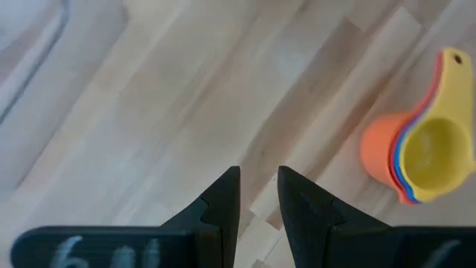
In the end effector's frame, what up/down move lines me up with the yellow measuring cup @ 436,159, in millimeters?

49mm down

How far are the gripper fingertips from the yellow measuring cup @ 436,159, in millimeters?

230mm

